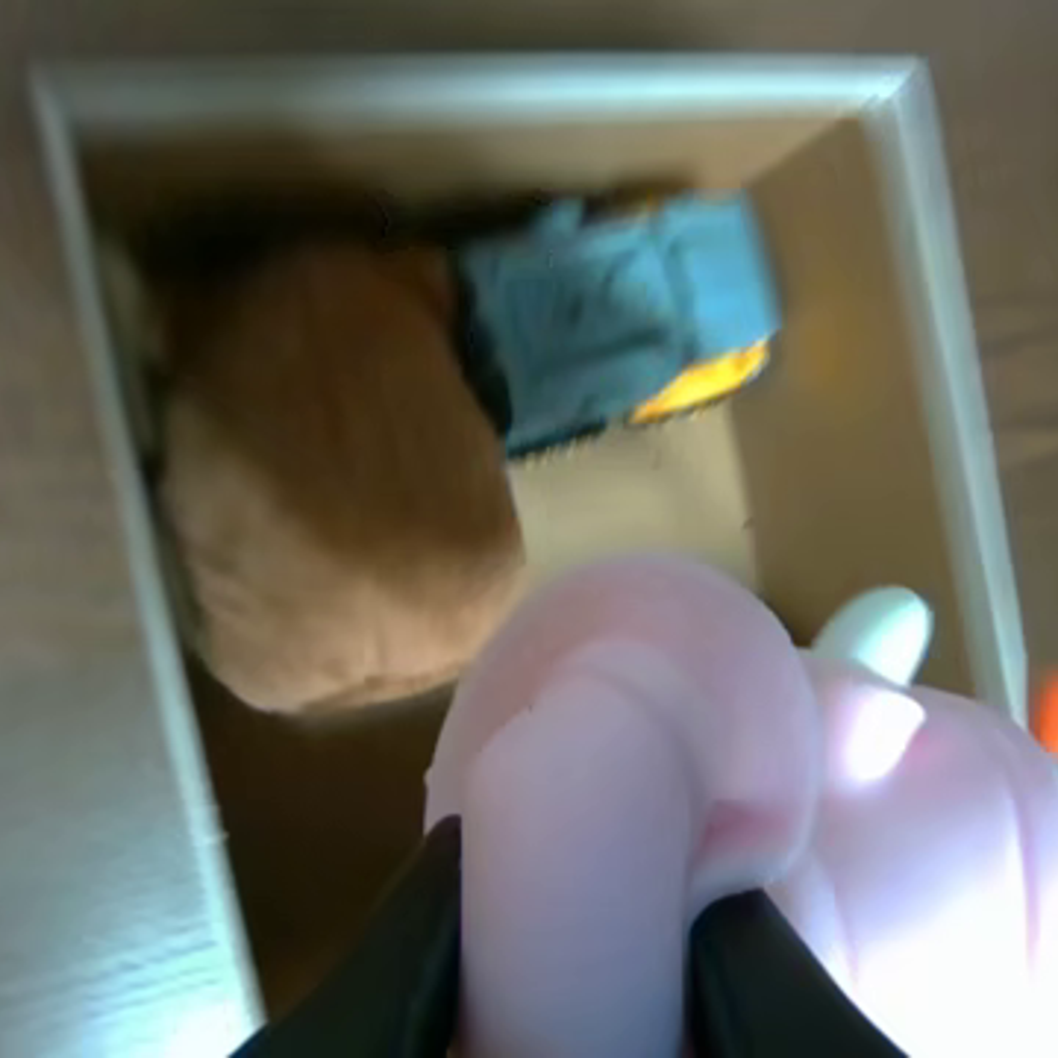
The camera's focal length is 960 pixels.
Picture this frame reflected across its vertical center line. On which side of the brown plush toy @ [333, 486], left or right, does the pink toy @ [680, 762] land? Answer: left
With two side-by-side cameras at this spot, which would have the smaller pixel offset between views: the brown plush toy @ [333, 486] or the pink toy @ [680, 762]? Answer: the brown plush toy
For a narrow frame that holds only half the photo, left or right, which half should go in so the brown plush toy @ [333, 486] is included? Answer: left
